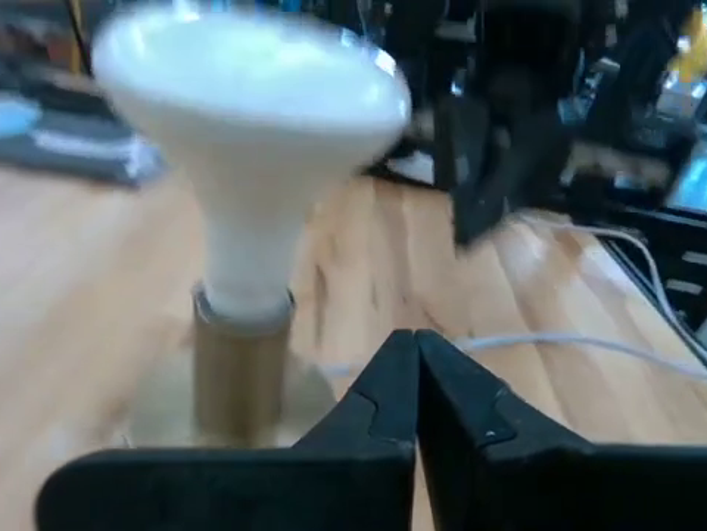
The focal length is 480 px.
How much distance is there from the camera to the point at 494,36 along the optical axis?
0.814ft

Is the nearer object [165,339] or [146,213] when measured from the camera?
[165,339]

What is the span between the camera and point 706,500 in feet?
0.115

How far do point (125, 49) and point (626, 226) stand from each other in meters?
0.609

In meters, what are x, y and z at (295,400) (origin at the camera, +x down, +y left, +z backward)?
(0.068, 0.029, -0.240)

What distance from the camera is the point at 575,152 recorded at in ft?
0.814

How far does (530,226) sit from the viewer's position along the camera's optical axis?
21.26 inches

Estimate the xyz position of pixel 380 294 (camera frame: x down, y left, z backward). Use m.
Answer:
(0.022, -0.021, -0.365)

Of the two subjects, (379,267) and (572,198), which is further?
(572,198)

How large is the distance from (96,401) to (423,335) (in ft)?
0.671

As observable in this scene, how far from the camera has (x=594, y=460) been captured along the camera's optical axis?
0.036 meters

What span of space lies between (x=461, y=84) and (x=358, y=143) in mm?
150

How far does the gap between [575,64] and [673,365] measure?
0.802 ft

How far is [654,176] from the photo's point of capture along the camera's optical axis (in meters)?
0.236

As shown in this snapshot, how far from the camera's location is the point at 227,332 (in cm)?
18.8

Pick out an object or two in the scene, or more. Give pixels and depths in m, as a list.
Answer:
- bulb [252,89]: 0.138 m

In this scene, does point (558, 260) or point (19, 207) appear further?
point (558, 260)

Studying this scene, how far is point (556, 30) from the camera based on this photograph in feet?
0.762
